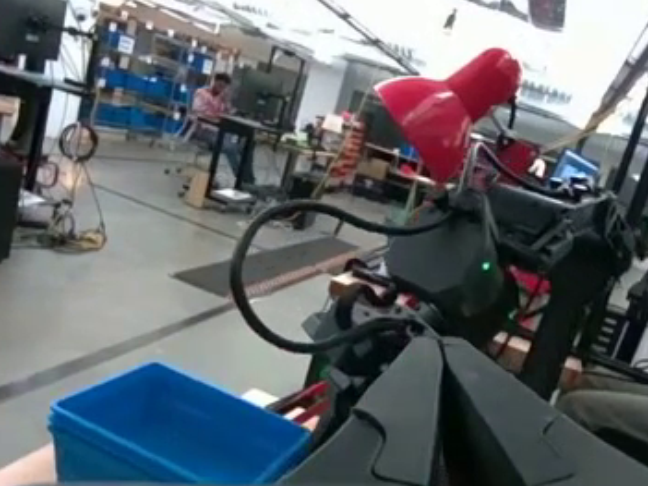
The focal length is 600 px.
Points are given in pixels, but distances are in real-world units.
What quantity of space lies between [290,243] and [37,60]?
2289 millimetres

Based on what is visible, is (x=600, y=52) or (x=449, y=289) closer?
(x=449, y=289)

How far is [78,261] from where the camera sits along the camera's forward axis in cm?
380.7

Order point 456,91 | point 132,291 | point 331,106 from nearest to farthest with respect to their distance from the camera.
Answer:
1. point 456,91
2. point 132,291
3. point 331,106

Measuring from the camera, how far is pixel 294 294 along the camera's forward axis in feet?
13.57

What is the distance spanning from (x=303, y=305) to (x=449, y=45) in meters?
2.69

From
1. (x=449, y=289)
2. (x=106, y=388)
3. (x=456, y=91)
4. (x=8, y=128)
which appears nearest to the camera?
(x=449, y=289)

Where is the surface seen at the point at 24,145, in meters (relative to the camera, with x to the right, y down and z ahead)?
(-1.908, -0.627, 4.105)

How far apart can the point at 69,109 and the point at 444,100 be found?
14.888 feet

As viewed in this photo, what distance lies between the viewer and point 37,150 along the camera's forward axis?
13.615ft

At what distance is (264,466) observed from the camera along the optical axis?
18.75 inches

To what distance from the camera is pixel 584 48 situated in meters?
4.72

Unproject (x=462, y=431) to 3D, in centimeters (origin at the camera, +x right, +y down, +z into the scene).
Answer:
(1.9, 2.6, 8.1)

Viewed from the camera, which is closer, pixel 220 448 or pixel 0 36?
pixel 220 448

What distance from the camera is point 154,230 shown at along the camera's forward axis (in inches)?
188.63

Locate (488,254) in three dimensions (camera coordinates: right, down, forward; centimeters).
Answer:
(10.7, 0.7, 38.0)

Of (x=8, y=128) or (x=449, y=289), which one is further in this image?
(x=8, y=128)

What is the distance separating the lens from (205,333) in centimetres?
324.4

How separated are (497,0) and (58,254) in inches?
149.39

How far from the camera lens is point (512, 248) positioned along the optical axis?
0.39 metres

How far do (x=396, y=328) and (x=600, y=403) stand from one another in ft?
5.66

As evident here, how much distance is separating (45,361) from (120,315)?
636 mm

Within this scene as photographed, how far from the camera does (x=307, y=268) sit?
15.490 feet
